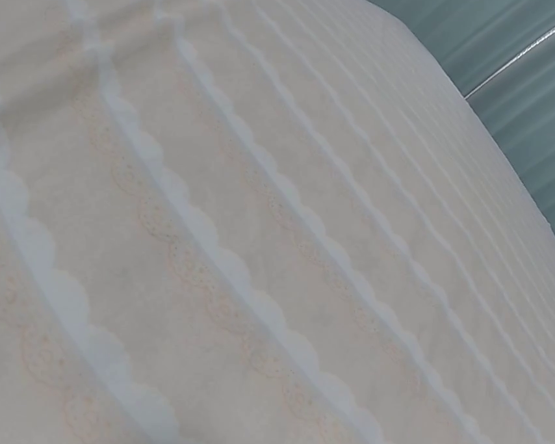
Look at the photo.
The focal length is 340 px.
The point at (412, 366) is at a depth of 20.3 cm.
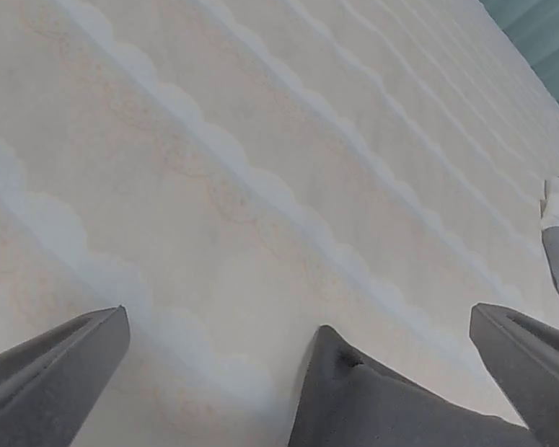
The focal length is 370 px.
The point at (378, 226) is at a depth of 21.3 cm.
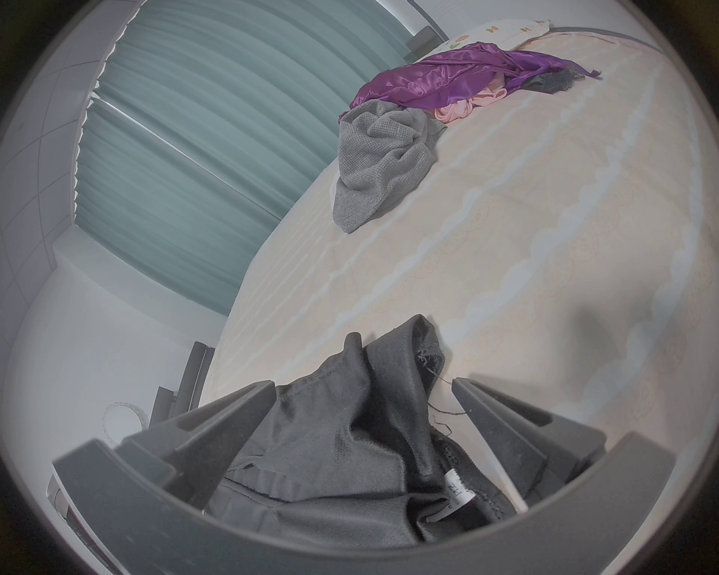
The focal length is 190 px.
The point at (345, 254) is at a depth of 26.3 cm.
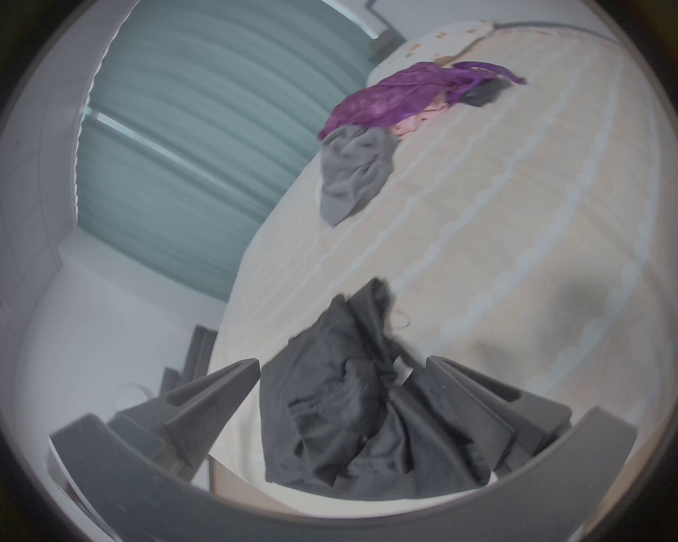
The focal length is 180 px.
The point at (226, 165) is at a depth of 122.8 cm.
